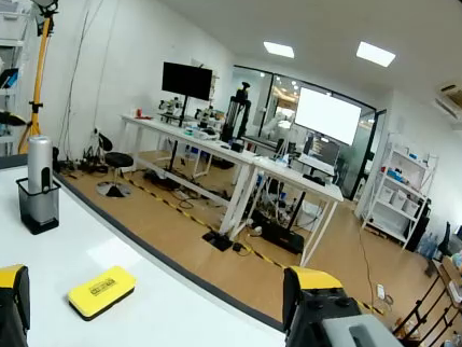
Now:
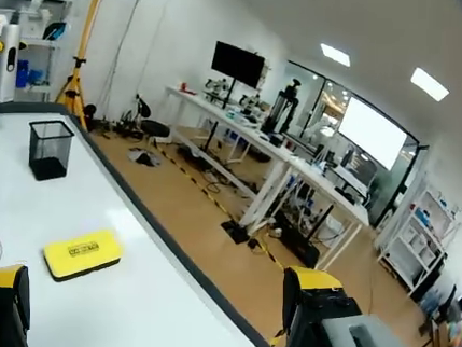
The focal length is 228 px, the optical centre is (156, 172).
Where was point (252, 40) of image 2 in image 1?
[196, 53]
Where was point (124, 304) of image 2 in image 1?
[150, 324]
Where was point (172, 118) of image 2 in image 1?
[132, 145]
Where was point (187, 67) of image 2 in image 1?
[139, 93]
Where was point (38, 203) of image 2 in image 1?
[43, 255]
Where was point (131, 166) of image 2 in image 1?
[104, 201]
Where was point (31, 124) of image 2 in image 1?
[18, 182]
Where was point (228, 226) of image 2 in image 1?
[210, 237]
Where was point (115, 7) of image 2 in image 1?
[63, 44]
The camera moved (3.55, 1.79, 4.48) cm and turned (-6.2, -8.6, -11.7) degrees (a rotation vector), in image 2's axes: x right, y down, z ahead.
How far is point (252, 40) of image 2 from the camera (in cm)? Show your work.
Match in image 1: (196, 53)
Lens distortion: too large to triangulate
Depth: about 354.1 cm
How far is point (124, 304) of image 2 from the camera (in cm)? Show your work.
Match in image 1: (150, 324)
Lens distortion: too large to triangulate
Depth: about 26.3 cm
